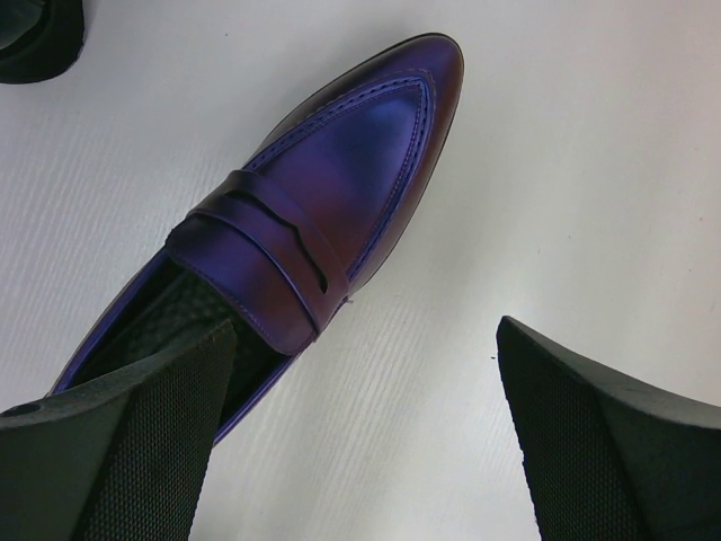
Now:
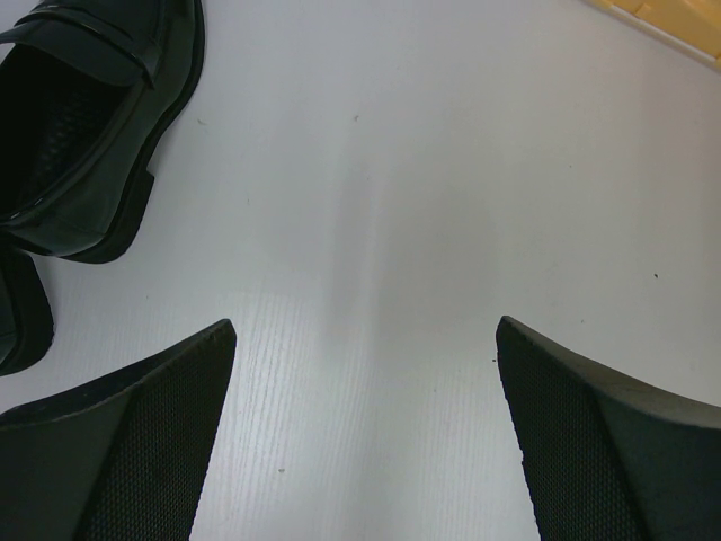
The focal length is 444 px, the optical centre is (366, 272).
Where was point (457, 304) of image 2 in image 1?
[590, 161]
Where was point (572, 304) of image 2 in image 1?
[699, 196]
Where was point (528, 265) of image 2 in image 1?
[672, 139]
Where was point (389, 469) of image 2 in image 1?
[470, 327]
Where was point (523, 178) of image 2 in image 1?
[699, 34]
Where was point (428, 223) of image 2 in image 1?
[587, 54]
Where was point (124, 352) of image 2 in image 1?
[182, 100]
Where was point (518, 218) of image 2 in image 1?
[679, 80]
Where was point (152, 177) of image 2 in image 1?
out of view
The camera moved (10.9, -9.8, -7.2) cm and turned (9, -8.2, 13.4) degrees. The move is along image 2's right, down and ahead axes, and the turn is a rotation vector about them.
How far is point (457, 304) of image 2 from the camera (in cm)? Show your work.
In image 1: (590, 161)
Lens distortion: small
Corrected for the turn = (590, 161) rotated by (-9, 8.2, -13.4) degrees = (639, 168)
Parallax in x = 639 - 457 = 182 px
Pixels from centre = 639 - 366 = 273 px
Depth = (focal length * move right - pixels from centre * move ahead) / parallax = (444 * 10.9 - 273 * (-7.2)) / 182 = (4839.6 - (-1965.6)) / 182 = 6805.2 / 182 = 37.4 cm
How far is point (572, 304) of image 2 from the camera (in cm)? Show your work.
In image 1: (699, 196)
Lens distortion: small
Corrected for the turn = (699, 196) rotated by (-9, 8.2, -13.4) degrees = (775, 171)
Parallax in x = 775 - 572 = 203 px
Pixels from centre = 775 - 366 = 409 px
Depth = (focal length * move right - pixels from centre * move ahead) / parallax = (444 * 10.9 - 409 * (-7.2)) / 203 = (4839.6 - (-2944.8)) / 203 = 7784.4 / 203 = 38.3 cm
